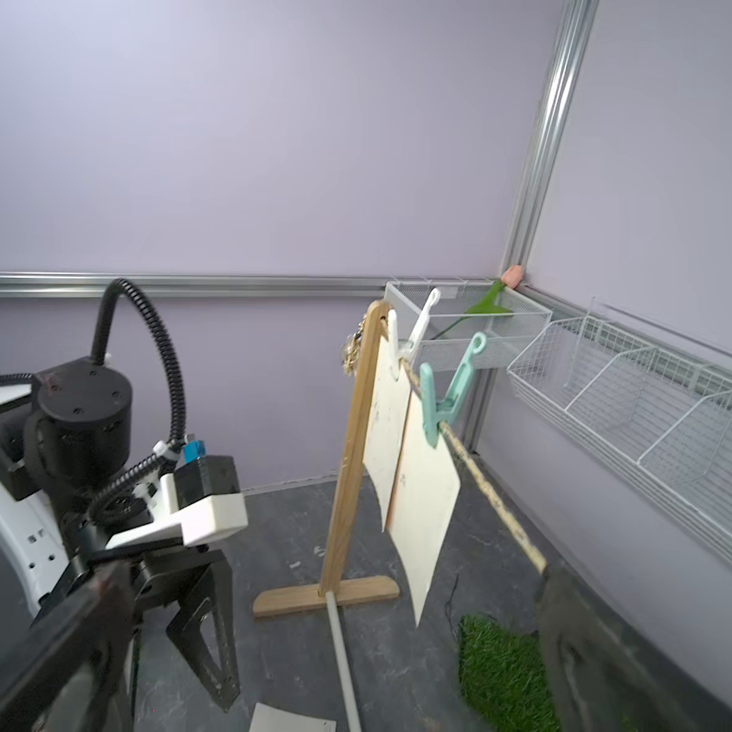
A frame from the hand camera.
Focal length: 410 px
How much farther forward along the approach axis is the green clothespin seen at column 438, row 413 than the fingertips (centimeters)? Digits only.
16.5
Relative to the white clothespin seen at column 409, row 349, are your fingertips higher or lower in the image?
Lower.
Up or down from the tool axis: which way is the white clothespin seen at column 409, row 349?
down
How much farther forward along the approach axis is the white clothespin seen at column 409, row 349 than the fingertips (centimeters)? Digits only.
24.8
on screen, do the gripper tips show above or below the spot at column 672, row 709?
Above.
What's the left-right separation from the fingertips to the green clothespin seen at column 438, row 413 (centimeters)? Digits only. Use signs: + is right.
7.0
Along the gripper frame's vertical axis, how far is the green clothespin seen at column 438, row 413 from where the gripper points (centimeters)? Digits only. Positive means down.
6.5
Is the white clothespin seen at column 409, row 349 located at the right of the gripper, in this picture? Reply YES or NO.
YES.
